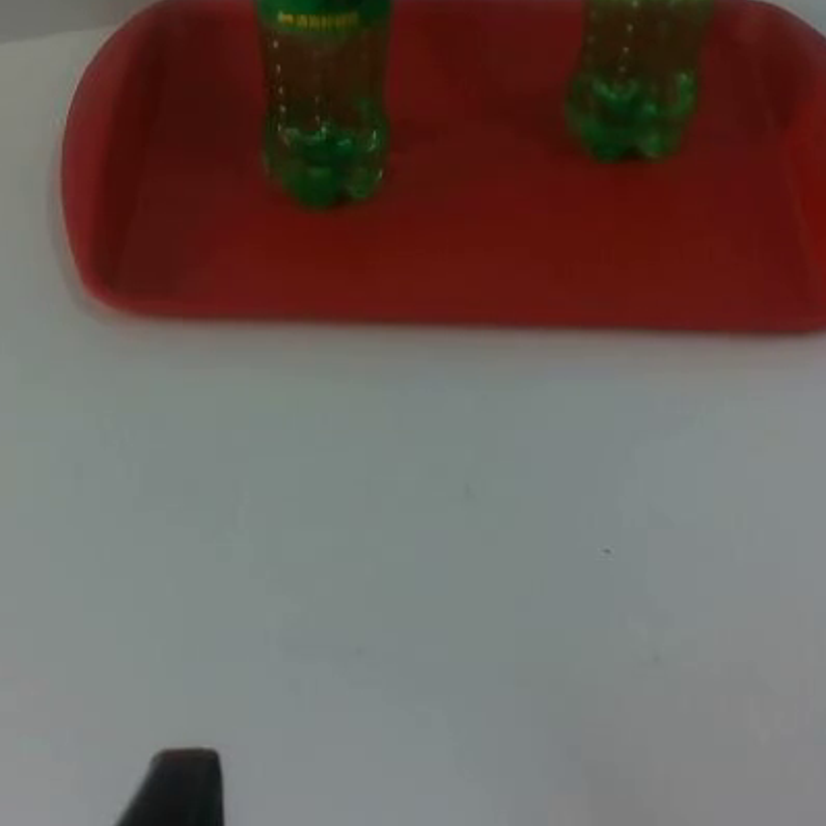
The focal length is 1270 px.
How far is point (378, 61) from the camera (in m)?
0.579
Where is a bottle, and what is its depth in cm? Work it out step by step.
Pixel: (324, 15)
Edges: (268, 86), (382, 86)
Size in pixels = 382 − 268 = 114 px
Actual size ≈ 5.2 cm
Depth = focal length × actual size / size in pixels = 1270 × 5.2 / 114 = 57.9 cm
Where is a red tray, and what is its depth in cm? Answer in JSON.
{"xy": [754, 233], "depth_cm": 59.5}
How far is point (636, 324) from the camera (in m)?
0.560
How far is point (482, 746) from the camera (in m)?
0.439
